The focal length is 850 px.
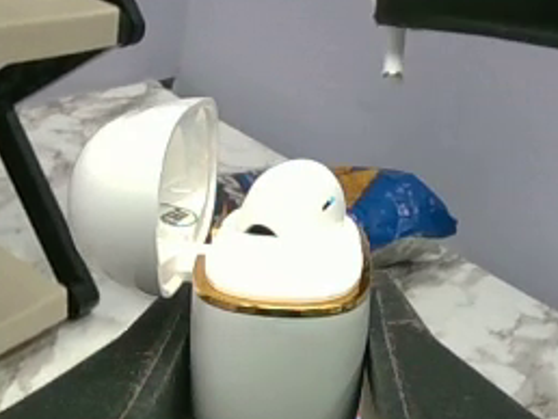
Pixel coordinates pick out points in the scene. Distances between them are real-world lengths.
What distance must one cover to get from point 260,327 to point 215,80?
3.055 ft

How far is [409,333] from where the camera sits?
0.364ft

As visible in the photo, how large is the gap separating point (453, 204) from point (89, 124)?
382 mm

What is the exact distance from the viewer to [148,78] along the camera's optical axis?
1.021 meters

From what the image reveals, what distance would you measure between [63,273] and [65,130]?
0.282 meters

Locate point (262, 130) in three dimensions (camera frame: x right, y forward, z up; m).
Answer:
(-0.018, 0.994, 0.093)

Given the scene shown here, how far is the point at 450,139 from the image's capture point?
33.22 inches

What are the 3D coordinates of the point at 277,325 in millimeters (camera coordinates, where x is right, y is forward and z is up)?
(0, 108, -15)

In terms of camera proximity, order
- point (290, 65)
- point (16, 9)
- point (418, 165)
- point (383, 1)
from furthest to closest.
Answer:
point (290, 65) → point (418, 165) → point (16, 9) → point (383, 1)

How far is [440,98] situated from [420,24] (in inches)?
25.04

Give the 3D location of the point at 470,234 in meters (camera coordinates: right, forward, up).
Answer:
(0.196, 0.858, -0.025)

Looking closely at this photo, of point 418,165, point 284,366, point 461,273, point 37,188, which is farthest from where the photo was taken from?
point 418,165

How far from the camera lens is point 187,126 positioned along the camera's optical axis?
134 millimetres

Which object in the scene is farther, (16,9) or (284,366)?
(16,9)

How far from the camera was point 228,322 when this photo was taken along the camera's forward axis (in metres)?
0.109

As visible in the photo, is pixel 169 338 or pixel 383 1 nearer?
pixel 169 338

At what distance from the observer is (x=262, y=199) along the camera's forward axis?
128 mm

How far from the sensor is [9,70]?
0.565 metres

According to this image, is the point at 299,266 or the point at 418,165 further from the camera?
the point at 418,165

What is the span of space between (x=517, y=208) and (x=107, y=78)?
0.474 m

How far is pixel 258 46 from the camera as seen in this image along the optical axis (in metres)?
0.964

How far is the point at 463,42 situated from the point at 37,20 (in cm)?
48.0

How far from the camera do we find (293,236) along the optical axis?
0.123 meters
